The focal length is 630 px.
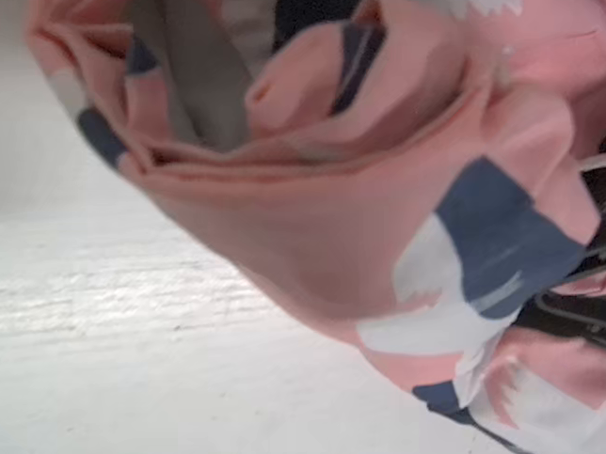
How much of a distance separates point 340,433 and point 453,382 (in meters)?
0.054

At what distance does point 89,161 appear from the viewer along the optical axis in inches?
5.35

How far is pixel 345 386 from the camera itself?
196 millimetres

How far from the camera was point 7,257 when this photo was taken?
0.136 meters

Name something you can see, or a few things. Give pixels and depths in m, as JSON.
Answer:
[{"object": "soft glare", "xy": [79, 296], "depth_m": 0.146}]

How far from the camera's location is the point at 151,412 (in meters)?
0.167

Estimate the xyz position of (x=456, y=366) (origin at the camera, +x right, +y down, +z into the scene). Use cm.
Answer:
(3.6, 3.1, 15.1)

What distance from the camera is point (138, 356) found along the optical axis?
159 mm

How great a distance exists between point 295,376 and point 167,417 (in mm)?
38

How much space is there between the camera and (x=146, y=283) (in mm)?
153

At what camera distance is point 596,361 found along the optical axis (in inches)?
6.90

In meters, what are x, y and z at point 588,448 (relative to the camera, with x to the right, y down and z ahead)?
(0.081, 0.059, 0.182)

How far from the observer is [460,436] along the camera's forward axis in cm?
23.3
